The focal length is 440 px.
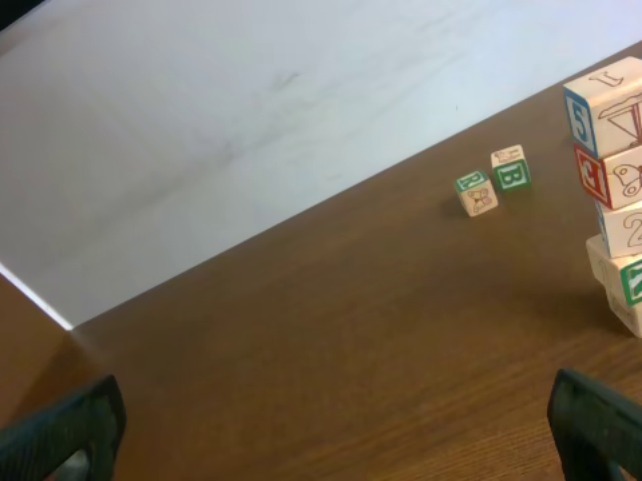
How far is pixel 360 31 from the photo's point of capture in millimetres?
525

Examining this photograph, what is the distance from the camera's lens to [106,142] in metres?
0.587

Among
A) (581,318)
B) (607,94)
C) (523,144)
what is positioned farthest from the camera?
(523,144)

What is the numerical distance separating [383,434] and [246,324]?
0.231 meters

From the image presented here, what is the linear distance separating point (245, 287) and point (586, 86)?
0.434m

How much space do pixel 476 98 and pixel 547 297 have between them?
355mm

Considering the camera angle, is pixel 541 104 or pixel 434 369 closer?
pixel 434 369

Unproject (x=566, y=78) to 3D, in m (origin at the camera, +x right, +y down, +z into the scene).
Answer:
(0.325, -0.215, 0.557)

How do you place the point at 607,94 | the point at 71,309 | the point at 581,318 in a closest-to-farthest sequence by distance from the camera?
the point at 607,94
the point at 581,318
the point at 71,309

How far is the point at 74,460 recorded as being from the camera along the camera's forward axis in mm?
84

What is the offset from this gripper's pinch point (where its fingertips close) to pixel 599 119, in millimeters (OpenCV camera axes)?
(118, -86, 87)

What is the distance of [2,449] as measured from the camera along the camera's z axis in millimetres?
65

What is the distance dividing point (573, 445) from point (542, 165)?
1.332ft

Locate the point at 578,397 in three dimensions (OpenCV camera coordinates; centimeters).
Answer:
(5.1, 3.1, 8.3)

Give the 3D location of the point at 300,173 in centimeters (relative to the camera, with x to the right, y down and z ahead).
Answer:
(-2.8, -9.5, 61.2)

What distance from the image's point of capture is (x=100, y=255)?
673 mm

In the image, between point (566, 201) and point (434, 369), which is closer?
point (434, 369)

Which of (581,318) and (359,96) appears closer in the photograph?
(581,318)

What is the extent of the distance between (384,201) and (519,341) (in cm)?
28.7

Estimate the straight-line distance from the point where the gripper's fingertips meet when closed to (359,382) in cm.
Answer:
24.5

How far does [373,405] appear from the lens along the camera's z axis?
11.97 inches

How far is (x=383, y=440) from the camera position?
0.912ft

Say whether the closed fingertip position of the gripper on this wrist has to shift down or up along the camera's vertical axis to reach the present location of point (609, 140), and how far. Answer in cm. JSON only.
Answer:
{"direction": "up", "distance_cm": 7.8}

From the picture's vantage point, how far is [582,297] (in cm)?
28.5

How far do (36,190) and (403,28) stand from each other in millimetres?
540

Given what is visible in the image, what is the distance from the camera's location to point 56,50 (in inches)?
20.95

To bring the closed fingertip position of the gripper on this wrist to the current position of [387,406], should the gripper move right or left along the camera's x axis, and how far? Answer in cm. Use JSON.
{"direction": "right", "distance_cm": 4.3}
